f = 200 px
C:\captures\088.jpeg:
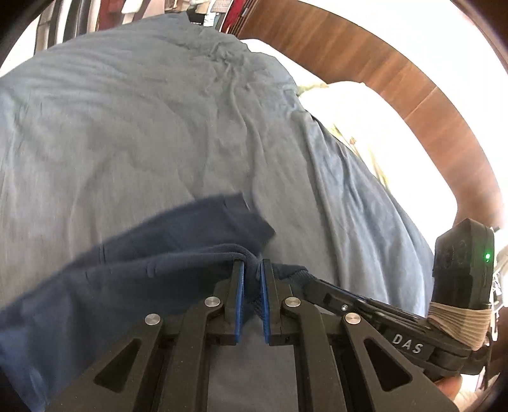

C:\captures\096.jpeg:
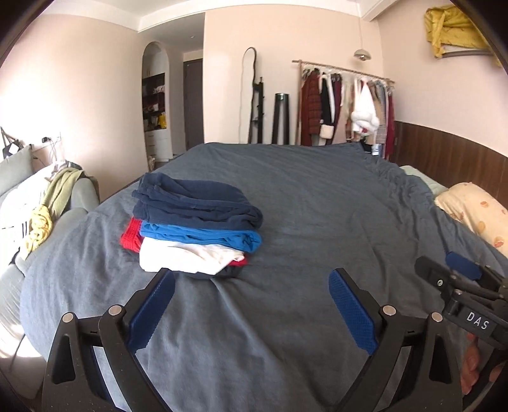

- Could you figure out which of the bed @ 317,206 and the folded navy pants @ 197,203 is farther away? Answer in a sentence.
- As for the bed @ 317,206 and the folded navy pants @ 197,203, the farther away is the bed.
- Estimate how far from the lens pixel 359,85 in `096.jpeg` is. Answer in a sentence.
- Pixel 359,85 in `096.jpeg` appears at a camera distance of 127.3 cm.
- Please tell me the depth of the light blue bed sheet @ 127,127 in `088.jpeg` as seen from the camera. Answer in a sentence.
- From the lens, the light blue bed sheet @ 127,127 in `088.jpeg` is about 25.7 cm away.
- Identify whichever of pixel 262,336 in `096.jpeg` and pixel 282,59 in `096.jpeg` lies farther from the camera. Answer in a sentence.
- Looking at pixel 262,336 in `096.jpeg` and pixel 282,59 in `096.jpeg`, the one further back is pixel 282,59 in `096.jpeg`.
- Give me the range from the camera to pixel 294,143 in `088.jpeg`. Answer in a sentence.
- The depth of pixel 294,143 in `088.jpeg` is 39.7 cm.
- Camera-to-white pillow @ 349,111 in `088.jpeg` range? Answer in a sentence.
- The estimated depth of the white pillow @ 349,111 in `088.jpeg` from the camera is 44.6 cm.
